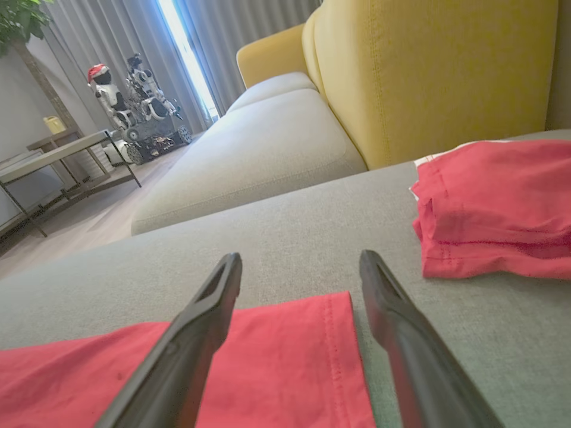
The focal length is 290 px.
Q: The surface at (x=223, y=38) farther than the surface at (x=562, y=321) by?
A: Roughly 10.5 ft.
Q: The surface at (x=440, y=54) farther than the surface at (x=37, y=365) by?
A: Roughly 0.7 ft.
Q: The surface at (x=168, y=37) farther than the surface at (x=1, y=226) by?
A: Roughly 4.2 ft.
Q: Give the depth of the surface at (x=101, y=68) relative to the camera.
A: Roughly 10.7 ft.
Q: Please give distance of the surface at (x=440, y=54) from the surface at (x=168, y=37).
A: Roughly 12.0 ft.
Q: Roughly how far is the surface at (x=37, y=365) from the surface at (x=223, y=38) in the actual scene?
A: Roughly 12.3 ft.
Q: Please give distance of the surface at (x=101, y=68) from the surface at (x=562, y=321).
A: Roughly 13.5 ft.
